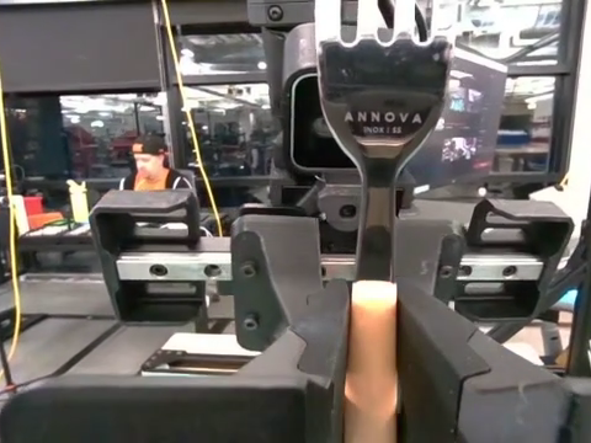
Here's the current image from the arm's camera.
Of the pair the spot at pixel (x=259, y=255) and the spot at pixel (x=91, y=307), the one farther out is the spot at pixel (x=91, y=307).
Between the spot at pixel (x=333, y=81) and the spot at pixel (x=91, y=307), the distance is 11.4 feet.
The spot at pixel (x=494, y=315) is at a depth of 0.6 feet.
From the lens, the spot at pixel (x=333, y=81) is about 0.3 feet away.
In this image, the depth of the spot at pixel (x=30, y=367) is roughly 7.8 feet.
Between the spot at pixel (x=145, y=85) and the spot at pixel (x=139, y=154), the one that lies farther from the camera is the spot at pixel (x=145, y=85).
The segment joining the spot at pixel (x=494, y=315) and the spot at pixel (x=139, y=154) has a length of 9.2 feet.
